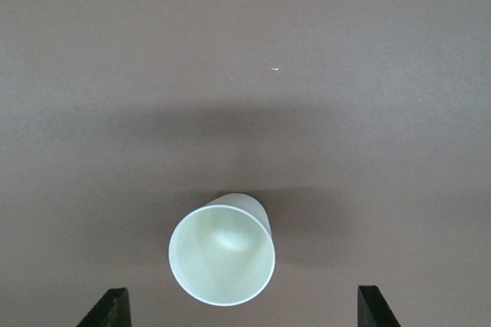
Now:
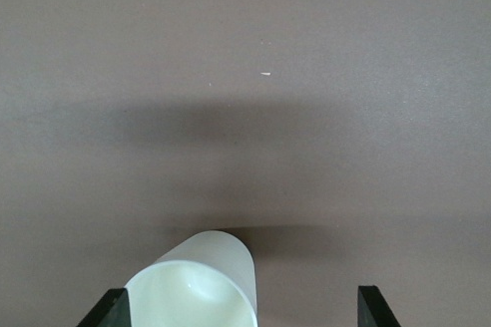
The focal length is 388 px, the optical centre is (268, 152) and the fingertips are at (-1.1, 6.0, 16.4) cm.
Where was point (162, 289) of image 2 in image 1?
[197, 235]
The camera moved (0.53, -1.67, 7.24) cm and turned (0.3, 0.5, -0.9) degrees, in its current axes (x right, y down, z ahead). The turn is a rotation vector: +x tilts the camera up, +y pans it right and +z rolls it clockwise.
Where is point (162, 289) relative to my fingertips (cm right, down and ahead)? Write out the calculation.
Same point in image 1: (197, 235)
Lens distortion: small
Corrected for the turn = (197, 235) rotated by (-0.3, -0.5, 0.9) degrees = (192, 236)
Parallax in y = 236 − 289 = -53 px
Pixels from centre = 236 − 152 = 84 px
Depth = (focal length × move down − pixels from centre × move ahead) / parallax = (388 × (-1.67) − 84 × 7.24) / (-53) = (-647.96 − 608.16) / (-53) = -1256.12 / (-53) = 23.7 cm
Right of the camera = (x − centre x) × depth / focal length = (162 − 268) × 23.7 / 388 = -6.5 cm
Down from the camera = (y − centre y) × depth / focal length = (289 − 152) × 23.7 / 388 = 8.4 cm
Offset = (right, down, depth) − fingertips = (-6.5, 8.4, 23.7) − (-1.1, 6.0, 16.4) = (-5.4, 2.4, 7.3) cm
If I closed now, would that point be between the fingertips? no
